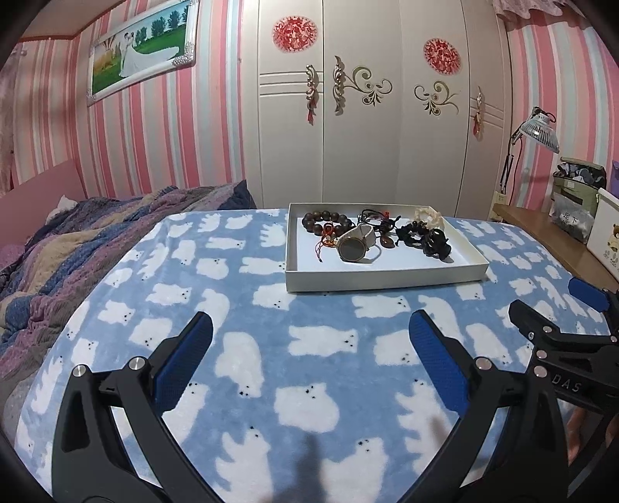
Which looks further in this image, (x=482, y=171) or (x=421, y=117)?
(x=482, y=171)

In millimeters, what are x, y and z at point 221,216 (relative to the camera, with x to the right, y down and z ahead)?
(-198, -69, 513)

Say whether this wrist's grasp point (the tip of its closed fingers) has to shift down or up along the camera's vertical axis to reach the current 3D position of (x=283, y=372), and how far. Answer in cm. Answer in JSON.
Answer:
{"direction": "down", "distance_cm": 8.9}

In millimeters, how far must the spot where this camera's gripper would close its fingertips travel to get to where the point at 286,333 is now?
143

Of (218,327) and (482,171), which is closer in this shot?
(218,327)

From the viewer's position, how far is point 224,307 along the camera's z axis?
285 mm

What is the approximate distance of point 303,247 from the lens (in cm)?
41.0

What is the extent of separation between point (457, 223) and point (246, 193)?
1008 millimetres

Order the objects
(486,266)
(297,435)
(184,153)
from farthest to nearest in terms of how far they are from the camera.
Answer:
(184,153) → (486,266) → (297,435)

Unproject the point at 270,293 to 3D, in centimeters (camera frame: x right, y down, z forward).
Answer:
(-5.1, 6.2, 31.3)

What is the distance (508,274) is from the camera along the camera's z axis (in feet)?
1.09

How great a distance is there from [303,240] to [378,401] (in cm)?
30.1

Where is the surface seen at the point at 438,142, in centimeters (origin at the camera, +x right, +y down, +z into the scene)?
(68.5, -55.2, 104.6)

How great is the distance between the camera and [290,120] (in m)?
1.03

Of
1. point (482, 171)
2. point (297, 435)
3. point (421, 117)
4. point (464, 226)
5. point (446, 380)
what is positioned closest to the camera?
point (446, 380)

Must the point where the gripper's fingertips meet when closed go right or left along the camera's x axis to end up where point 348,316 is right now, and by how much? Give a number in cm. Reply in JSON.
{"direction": "right", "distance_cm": 4.8}

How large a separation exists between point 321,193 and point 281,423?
45.03 inches

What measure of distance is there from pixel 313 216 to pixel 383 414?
0.39 m

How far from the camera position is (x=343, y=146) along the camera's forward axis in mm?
1094

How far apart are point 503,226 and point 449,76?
0.92 meters

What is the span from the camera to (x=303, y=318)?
27.6 cm

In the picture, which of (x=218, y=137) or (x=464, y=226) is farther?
(x=218, y=137)

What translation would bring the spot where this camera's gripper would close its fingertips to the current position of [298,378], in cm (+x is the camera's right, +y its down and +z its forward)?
(-1.0, 9.3, 7.7)

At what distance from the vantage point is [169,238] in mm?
427

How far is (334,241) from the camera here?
42.3cm

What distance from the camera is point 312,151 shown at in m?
1.11

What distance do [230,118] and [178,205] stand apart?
800 mm
